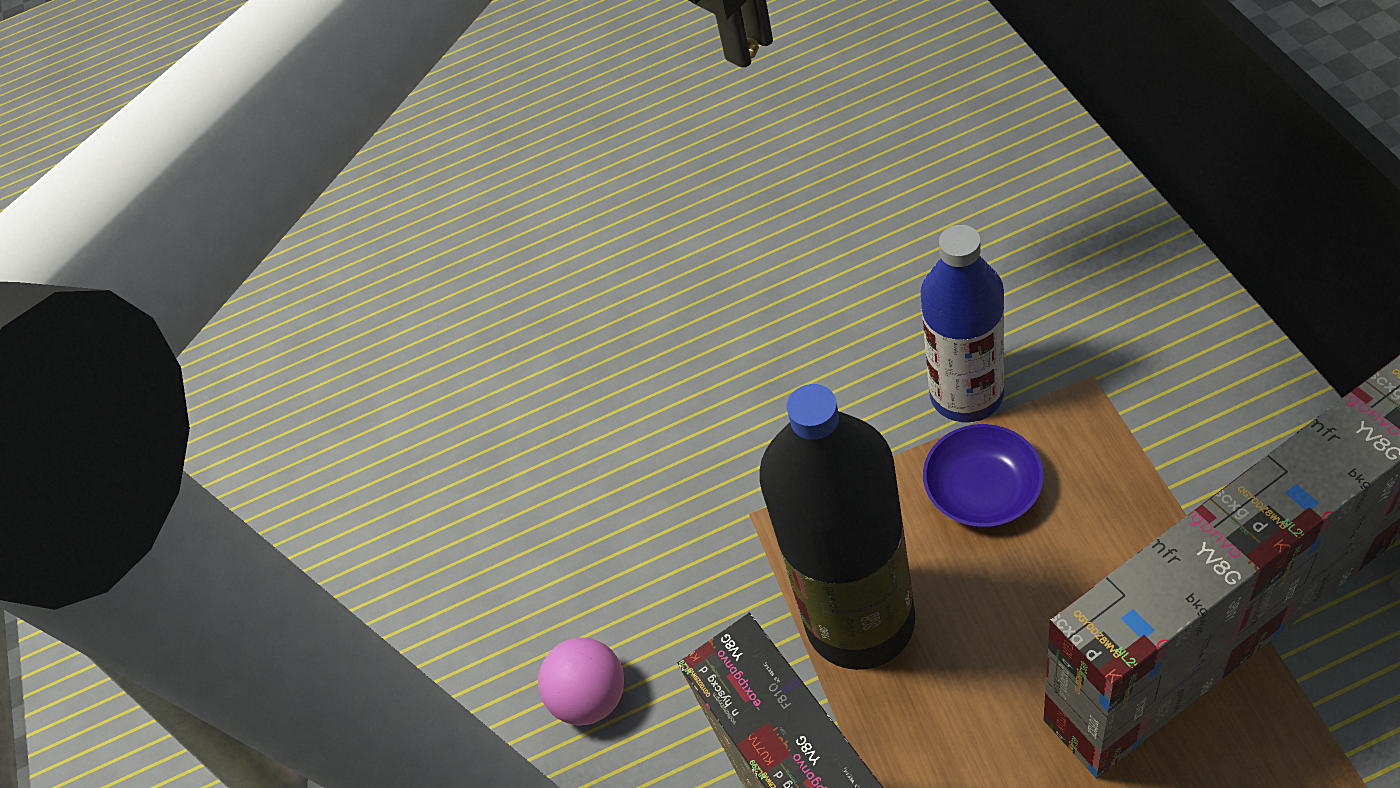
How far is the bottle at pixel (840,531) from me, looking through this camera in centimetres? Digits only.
82.8

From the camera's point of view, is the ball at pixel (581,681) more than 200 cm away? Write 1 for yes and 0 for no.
0

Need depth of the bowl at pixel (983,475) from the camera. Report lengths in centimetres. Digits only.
108.3

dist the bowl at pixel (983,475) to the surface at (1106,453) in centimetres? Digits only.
10.2

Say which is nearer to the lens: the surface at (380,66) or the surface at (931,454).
surface at (380,66)

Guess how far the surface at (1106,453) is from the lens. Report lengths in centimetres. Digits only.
107.7

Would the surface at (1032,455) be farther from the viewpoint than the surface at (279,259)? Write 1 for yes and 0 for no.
0

